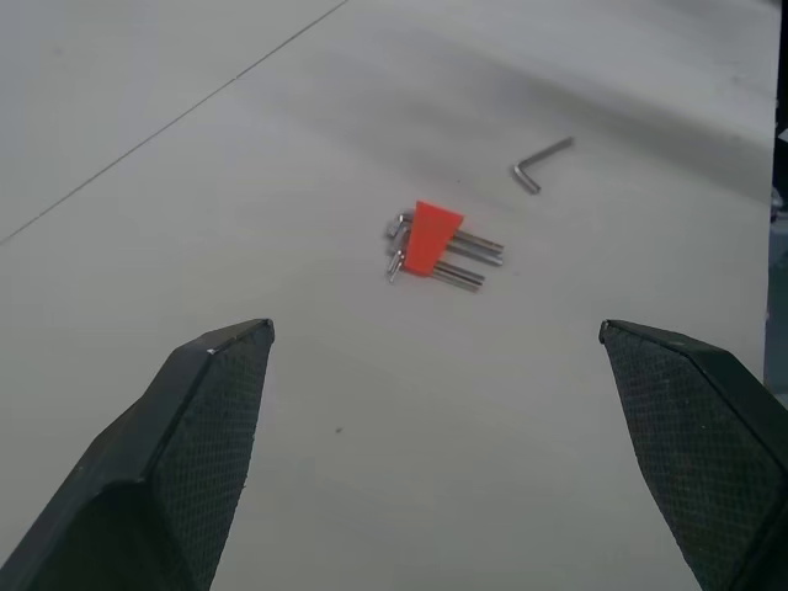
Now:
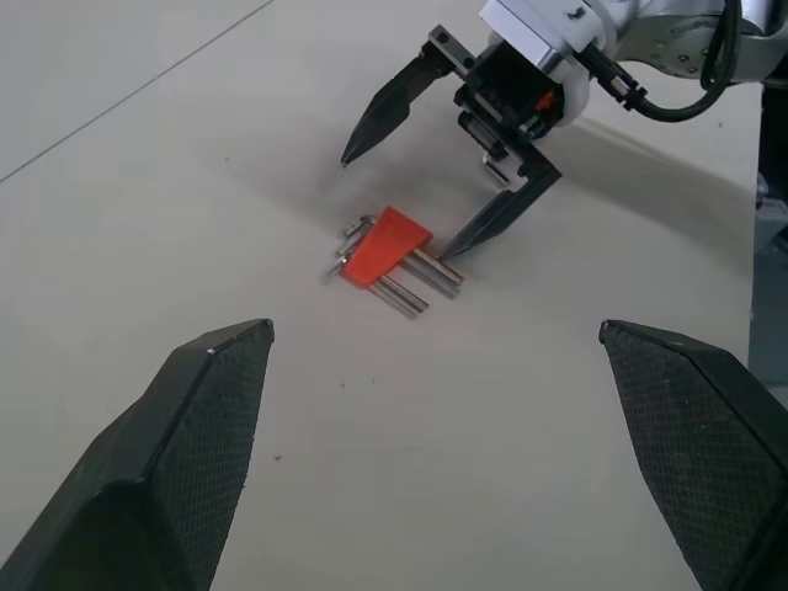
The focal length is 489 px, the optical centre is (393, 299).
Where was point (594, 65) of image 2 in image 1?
moved
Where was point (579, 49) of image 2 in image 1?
moved
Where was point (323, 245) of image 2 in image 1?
[373, 245]
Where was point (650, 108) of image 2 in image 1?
moved
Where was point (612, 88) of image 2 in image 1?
moved
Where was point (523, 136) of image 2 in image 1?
moved
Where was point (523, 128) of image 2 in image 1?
moved
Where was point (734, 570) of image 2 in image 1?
on the gripper
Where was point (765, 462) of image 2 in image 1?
on the gripper
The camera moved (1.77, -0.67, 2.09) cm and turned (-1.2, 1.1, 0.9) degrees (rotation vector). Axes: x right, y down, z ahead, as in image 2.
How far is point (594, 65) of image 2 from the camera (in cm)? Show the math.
In image 1: it moved, so can't triangulate
Depth by eye ≈ 21.1 cm
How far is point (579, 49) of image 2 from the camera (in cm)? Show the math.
In image 1: it moved, so can't triangulate
Depth by eye ≈ 20.2 cm
